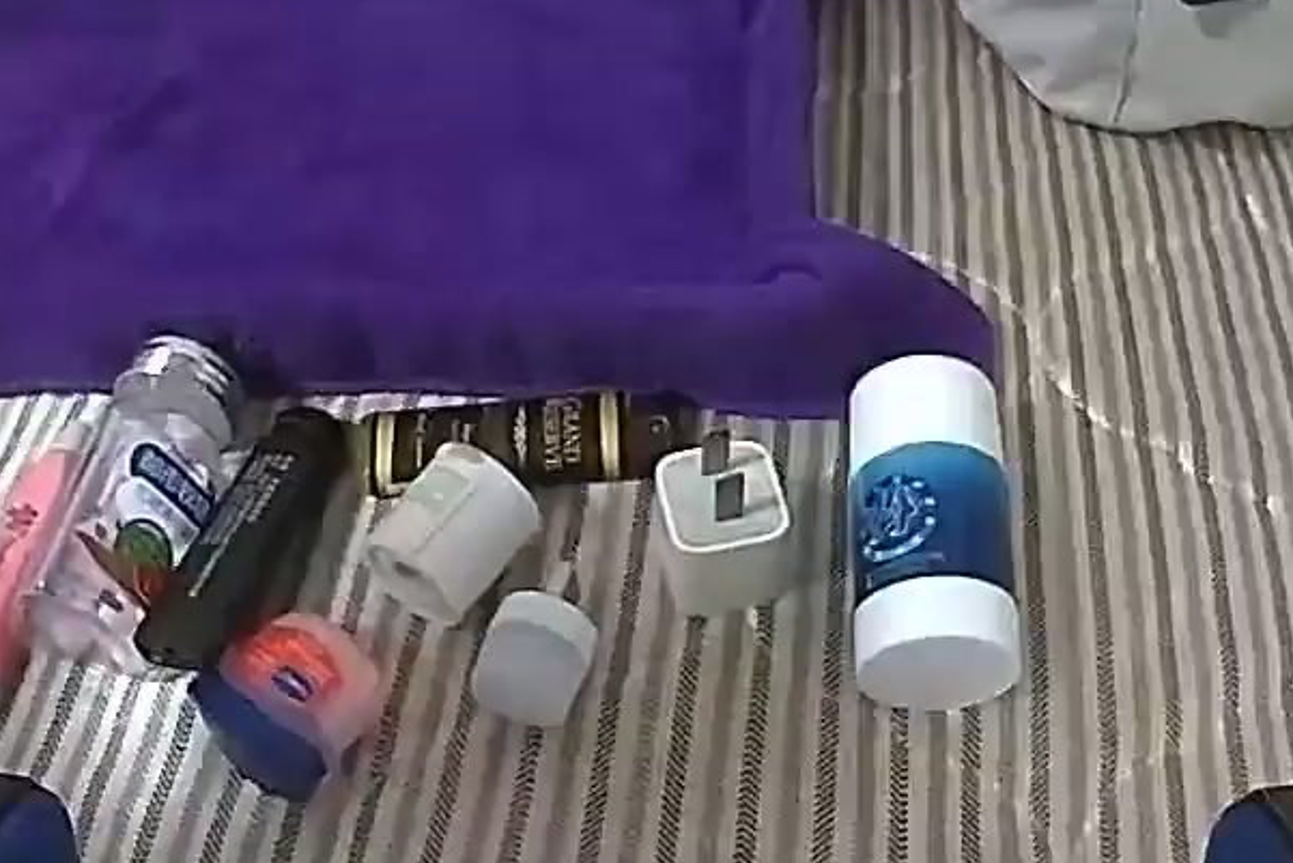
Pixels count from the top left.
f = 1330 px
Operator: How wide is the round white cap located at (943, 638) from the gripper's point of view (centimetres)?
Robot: 3.5 centimetres
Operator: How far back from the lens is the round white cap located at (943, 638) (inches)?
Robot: 10.3 inches
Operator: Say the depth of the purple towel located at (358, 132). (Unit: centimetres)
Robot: 40.8 centimetres
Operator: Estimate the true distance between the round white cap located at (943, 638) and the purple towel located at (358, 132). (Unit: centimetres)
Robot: 24.9 centimetres
